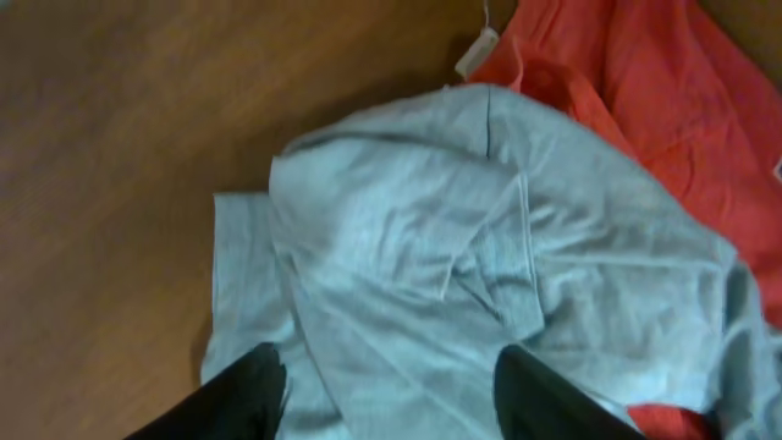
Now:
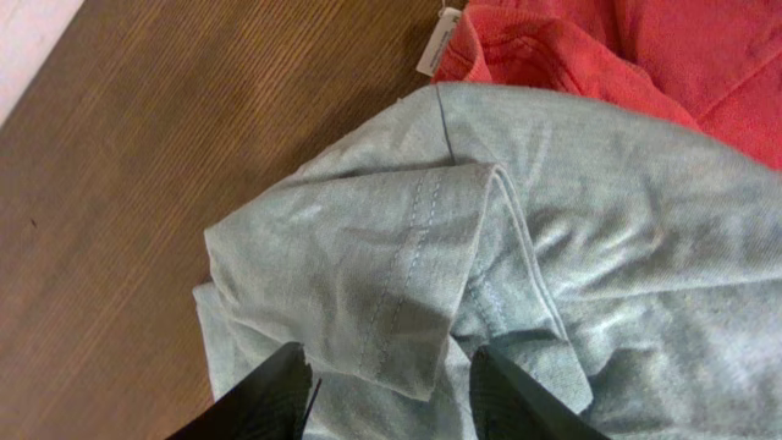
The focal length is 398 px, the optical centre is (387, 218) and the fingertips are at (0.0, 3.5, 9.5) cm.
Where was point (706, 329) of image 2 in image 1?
[621, 291]
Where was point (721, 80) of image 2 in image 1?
[658, 142]
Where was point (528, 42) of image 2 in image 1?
[547, 76]
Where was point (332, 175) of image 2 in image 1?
[389, 133]
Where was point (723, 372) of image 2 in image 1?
[625, 319]
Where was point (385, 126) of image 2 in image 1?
[442, 103]
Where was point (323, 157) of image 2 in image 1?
[383, 112]
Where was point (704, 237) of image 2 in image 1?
[633, 234]
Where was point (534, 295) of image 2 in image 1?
[522, 249]
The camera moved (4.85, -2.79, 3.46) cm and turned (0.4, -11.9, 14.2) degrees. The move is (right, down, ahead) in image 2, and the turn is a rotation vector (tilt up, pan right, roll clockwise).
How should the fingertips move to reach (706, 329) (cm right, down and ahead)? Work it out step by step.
In image 1: (621, 291)
Lens distortion: small
Without the rotation = (621, 291) rotated by (-0.4, 11.9, -14.2) degrees = (763, 225)
Disparity in y = 225 − 329 = -104 px
Pixels from centre = 225 − 218 = 7 px
Depth = (focal length × move down − pixels from centre × move ahead) ÷ disparity = (398 × (-2.79) − 7 × 3.46) ÷ (-104) = (-1110.42 − 24.22) ÷ (-104) = -1134.64 ÷ (-104) = 10.9 cm
Right of the camera ≈ 8.9 cm
Down from the camera ≈ 3.1 cm
From the fingertips = (right, down, depth) − fingertips = (8.9, 3.1, 10.9) − (0.0, 3.5, 9.5) = (8.9, -0.4, 1.4) cm
Is that point where the fingertips would close? no
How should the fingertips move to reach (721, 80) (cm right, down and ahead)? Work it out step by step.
In image 1: (658, 142)
Lens distortion: small
Without the rotation = (658, 142) rotated by (-0.4, 11.9, -14.2) degrees = (765, 44)
Disparity in x = 765 − 721 = 44 px
Pixels from centre = 765 − 387 = 378 px
Depth = (focal length × move right − pixels from centre × move ahead) ÷ disparity = (398 × 4.85 − 378 × 3.46) ÷ 44 = (1930.3 − 1307.88) ÷ 44 = 622.42 ÷ 44 = 14.1 cm
Right of the camera ≈ 12.0 cm
Down from the camera ≈ -5.0 cm
From the fingertips = (right, down, depth) − fingertips = (12.0, -5.0, 14.1) − (0.0, 3.5, 9.5) = (12.0, -8.5, 4.6) cm
Is that point where the fingertips would close? no
